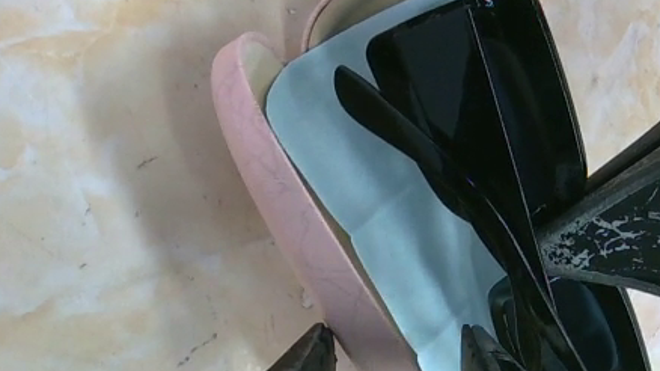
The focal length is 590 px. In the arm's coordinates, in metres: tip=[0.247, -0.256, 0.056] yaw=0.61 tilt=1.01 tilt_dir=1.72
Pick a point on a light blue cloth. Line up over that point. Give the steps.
Light blue cloth: at (425, 260)
Going straight down, the gripper lands at: (398, 340)
Gap right in the image ~ 0.025 m
Gap up in the image ~ 0.020 m
Image right, in the arm's axes = (cos(yaw), sin(yaw)) = (cos(0.61), sin(0.61)) = (0.820, 0.573)
Image up, in the arm's axes = (-sin(yaw), cos(yaw)) = (-0.573, 0.820)
Move = gap right * image right + gap up * image up = 0.025 * (0.820, 0.573) + 0.020 * (-0.573, 0.820) = (0.009, 0.031) m
Goal = tip + move = (0.247, -0.256) + (0.009, 0.031) = (0.256, -0.225) m
Length of the move = sqrt(0.009**2 + 0.031**2) = 0.032 m
Lined up already (within 0.02 m)? 0.032 >= 0.02, so no
